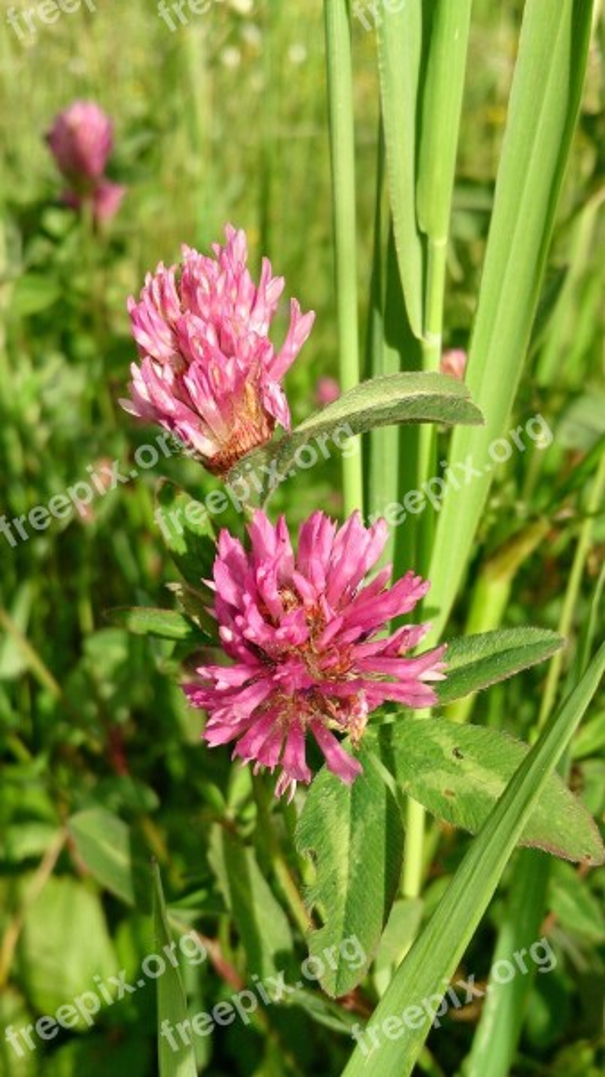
1. How wide is the pink floret at 307,643, for grasping purposes?
30 millimetres
2. distance from camera to the pink floret at 307,643?
171 millimetres
3. What's the distance to the green leaf at 363,419 from the camera position?
163 millimetres
